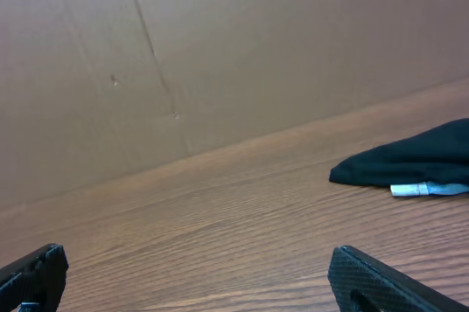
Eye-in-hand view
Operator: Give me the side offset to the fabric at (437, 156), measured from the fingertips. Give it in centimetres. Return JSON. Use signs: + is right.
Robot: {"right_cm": 27.8}
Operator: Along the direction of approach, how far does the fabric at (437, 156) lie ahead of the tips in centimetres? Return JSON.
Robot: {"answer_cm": 22.9}
